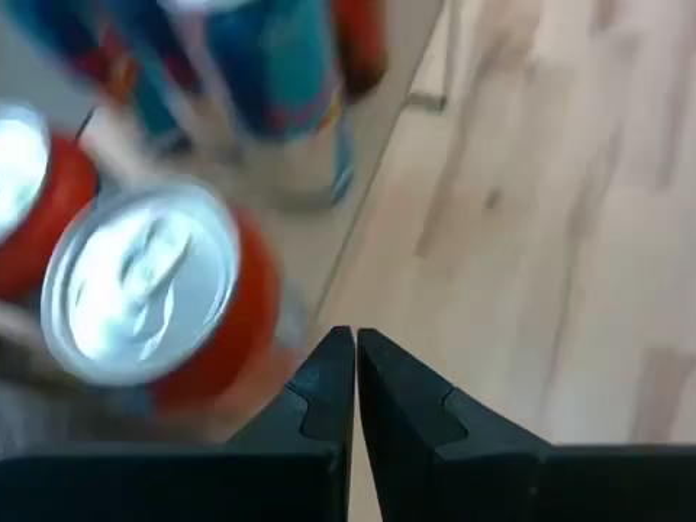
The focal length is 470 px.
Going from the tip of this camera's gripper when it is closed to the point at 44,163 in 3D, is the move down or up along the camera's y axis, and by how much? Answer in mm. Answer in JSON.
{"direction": "up", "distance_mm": 50}

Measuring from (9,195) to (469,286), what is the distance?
31.9 centimetres

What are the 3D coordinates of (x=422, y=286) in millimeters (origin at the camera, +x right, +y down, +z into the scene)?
(59, 21, 385)

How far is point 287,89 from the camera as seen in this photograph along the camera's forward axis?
0.171m

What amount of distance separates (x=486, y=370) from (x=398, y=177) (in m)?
0.180

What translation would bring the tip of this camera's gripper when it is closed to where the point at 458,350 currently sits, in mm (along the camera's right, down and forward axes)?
(82, 48, 253)

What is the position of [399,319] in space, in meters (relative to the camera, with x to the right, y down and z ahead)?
(0.040, 0.047, 0.376)

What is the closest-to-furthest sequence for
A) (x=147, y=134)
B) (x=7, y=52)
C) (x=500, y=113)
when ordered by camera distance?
(x=147, y=134) < (x=500, y=113) < (x=7, y=52)

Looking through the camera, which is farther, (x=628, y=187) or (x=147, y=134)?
(x=628, y=187)

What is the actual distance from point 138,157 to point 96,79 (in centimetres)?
6.8

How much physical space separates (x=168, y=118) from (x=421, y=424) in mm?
244

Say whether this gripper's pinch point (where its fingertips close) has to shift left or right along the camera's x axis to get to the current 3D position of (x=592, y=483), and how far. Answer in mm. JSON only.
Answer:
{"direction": "right", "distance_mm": 17}

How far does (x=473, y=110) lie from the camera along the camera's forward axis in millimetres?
443

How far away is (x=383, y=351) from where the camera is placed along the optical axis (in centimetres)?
8.9

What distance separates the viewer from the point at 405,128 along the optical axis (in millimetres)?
445

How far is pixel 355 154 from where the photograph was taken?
266mm

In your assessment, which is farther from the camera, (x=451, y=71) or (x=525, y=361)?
(x=451, y=71)

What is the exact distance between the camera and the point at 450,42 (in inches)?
18.74

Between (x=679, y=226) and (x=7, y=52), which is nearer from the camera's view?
(x=679, y=226)

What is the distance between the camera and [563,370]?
349 millimetres

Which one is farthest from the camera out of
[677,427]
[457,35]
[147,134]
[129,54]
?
[457,35]

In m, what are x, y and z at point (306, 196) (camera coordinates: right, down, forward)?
(-0.022, -0.033, 0.239)

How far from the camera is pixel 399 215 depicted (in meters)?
0.411

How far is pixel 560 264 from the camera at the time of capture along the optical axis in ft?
1.246

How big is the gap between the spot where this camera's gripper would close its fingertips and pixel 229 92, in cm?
11.3

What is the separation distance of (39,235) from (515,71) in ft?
1.445

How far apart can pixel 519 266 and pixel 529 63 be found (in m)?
0.208
